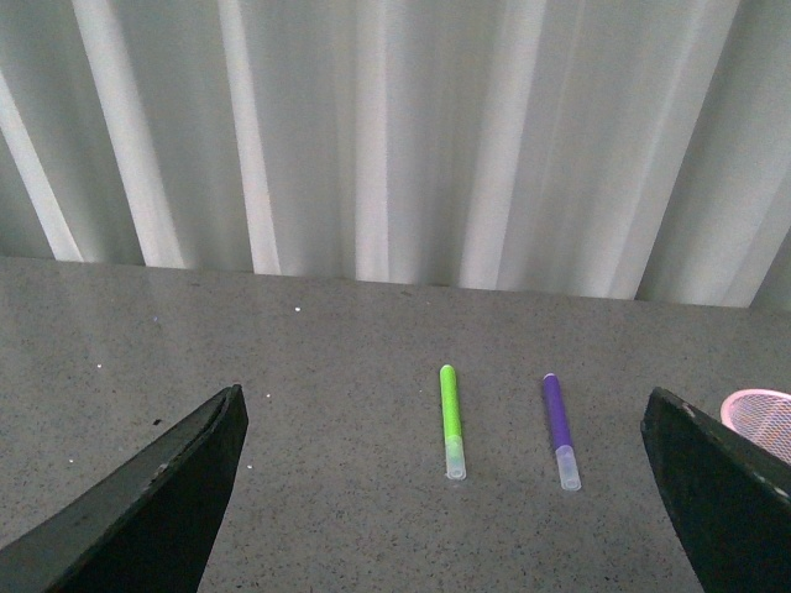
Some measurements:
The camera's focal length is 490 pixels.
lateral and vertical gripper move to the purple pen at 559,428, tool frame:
right: 142 mm / down: 255 mm
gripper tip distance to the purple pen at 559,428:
388 mm
